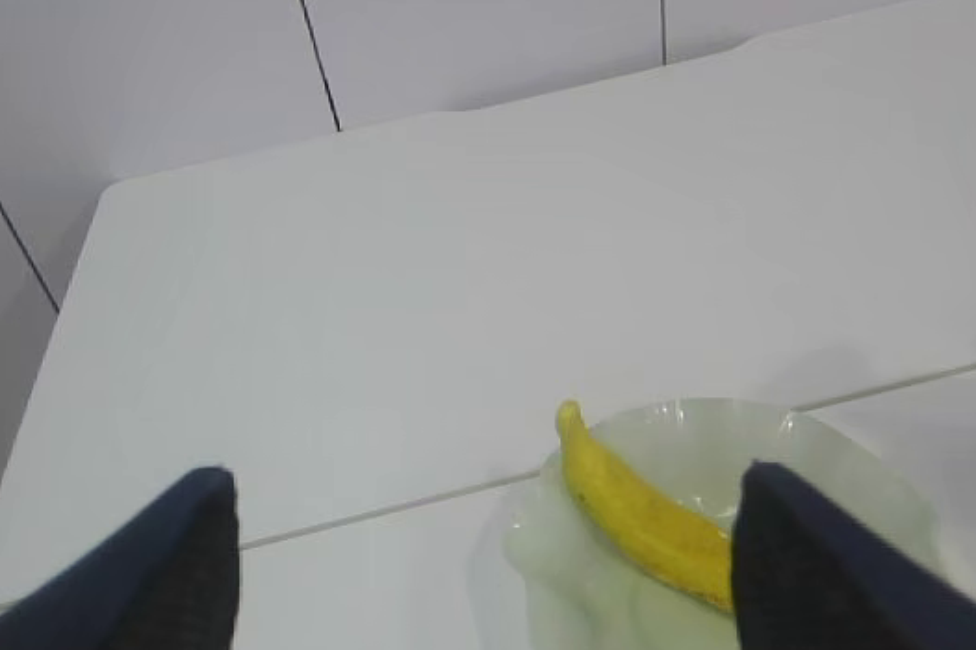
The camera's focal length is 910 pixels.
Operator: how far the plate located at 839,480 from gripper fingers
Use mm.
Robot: I estimate 448 mm.
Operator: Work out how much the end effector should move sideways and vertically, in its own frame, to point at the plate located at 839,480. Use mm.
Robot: It's 203 mm right and 210 mm down.
